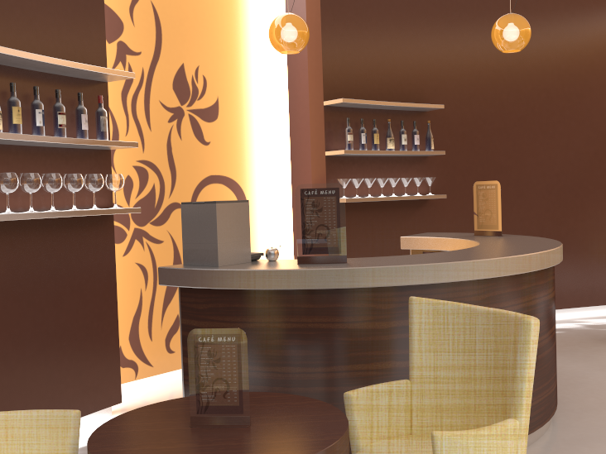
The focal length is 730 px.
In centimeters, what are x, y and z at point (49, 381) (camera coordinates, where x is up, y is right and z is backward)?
(-93, -152, -447)

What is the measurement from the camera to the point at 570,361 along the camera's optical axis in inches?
236

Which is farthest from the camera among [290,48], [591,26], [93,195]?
[591,26]

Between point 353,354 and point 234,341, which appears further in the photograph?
point 353,354

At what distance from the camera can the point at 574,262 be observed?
800 centimetres

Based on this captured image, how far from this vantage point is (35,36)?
4396 millimetres

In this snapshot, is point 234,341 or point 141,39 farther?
point 141,39

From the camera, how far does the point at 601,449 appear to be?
400 cm

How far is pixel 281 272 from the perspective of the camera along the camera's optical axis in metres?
3.58

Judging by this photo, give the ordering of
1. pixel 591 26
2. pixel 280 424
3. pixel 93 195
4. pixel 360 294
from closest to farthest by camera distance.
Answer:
pixel 280 424
pixel 360 294
pixel 93 195
pixel 591 26

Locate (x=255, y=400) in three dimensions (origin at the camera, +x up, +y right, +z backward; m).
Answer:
(-0.67, -0.18, -2.83)

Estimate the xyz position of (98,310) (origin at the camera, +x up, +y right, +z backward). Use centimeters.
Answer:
(-54, -133, -482)

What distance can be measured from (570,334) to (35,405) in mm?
4996

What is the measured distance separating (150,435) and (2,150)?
236cm

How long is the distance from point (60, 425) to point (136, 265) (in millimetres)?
3256

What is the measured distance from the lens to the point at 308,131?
768 centimetres

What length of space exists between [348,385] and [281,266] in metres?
0.68

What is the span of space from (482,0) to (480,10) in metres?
0.11

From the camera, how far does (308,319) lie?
3619 mm

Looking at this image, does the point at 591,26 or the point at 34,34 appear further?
the point at 591,26

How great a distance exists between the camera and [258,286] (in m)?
3.62

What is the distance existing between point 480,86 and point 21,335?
517 cm

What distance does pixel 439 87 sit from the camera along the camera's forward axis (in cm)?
730
